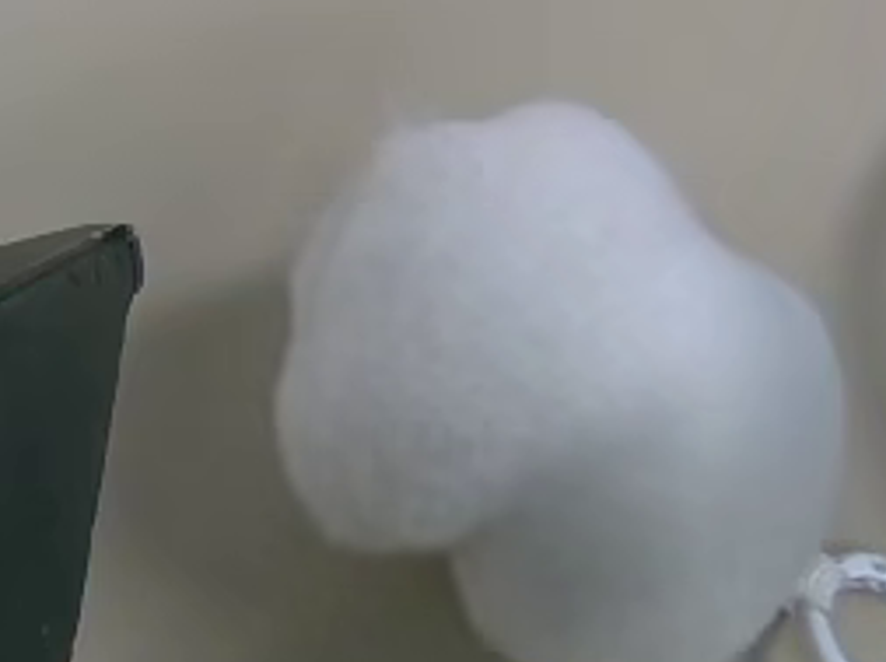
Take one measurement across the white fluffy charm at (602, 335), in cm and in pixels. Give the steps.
True size ≈ 4.2 cm
Edge pixels: (452, 562), (689, 206)
Size in pixels = √((689 − 452)² + (562 − 206)²) = 428 px
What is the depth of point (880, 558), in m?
0.157
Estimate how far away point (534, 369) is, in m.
0.123
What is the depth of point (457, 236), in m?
0.128
